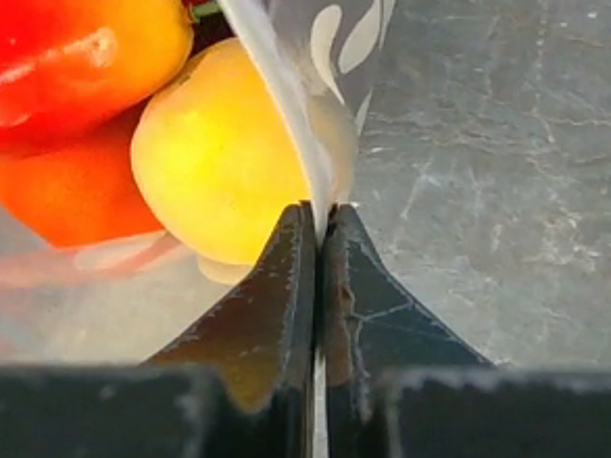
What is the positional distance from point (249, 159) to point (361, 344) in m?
0.143

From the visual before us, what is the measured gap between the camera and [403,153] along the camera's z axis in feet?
1.206

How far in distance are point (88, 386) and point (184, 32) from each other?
0.212 metres

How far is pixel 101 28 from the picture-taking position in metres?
0.221

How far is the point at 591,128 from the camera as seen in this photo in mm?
349

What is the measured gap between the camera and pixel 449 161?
364 millimetres

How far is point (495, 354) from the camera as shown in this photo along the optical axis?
37.7 centimetres

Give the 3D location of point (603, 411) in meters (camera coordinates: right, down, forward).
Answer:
(0.012, 0.007, 0.034)

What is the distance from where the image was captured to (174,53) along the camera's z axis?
23.3 centimetres

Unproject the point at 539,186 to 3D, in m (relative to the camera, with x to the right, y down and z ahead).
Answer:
(0.104, -0.019, 0.358)

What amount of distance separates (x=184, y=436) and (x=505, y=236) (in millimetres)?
343

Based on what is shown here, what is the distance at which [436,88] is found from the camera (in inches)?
14.13

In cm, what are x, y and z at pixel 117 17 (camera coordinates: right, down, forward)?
(-5.2, -5.9, 22.3)

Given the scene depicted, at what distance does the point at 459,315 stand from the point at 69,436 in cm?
35.2

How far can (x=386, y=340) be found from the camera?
0.287 feet

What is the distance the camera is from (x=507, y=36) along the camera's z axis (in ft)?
1.142

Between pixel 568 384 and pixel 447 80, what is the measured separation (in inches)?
13.17

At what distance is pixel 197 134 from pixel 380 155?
158 millimetres
